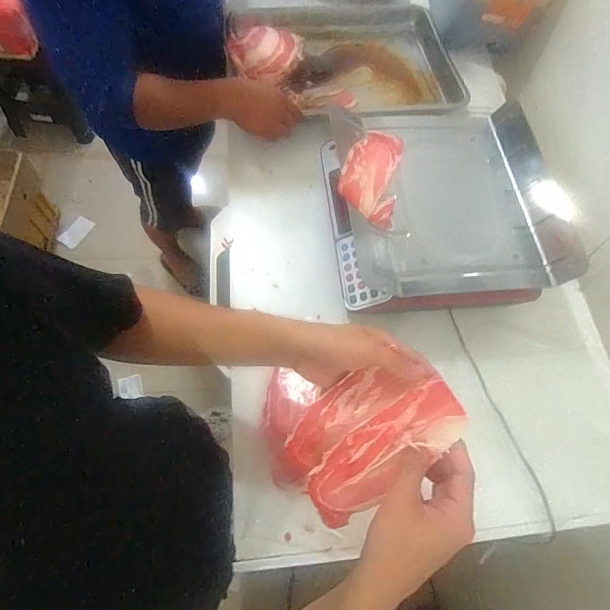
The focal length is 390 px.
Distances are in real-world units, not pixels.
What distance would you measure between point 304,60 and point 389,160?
0.418 m

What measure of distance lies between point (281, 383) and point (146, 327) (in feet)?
0.729

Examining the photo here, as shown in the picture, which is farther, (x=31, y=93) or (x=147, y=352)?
(x=31, y=93)

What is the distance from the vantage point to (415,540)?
35.0cm

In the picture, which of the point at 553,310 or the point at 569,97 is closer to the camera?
the point at 553,310

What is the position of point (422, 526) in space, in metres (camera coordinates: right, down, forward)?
(0.102, 0.194, 0.352)

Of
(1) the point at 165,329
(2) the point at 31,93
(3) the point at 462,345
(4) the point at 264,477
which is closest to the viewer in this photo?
(1) the point at 165,329

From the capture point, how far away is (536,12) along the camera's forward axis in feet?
2.715

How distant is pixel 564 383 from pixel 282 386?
1.574 ft

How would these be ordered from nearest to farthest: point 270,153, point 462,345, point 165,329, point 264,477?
1. point 165,329
2. point 264,477
3. point 462,345
4. point 270,153

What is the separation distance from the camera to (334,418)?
1.380ft

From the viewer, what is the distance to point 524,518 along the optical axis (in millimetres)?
580

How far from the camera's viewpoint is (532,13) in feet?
2.728

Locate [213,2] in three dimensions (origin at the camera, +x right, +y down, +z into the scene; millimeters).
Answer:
(-216, -714, 880)

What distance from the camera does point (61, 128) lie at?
5.893 feet

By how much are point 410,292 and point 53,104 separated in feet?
6.439

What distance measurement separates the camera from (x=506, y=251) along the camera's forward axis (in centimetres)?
61.4

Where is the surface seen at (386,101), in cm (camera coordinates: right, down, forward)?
(17.8, -44.6, 83.1)

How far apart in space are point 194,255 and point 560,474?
139.9cm

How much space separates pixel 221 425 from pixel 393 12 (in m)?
1.402

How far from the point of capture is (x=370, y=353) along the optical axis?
387 mm

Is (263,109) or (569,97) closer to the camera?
(263,109)

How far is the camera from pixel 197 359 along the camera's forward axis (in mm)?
448
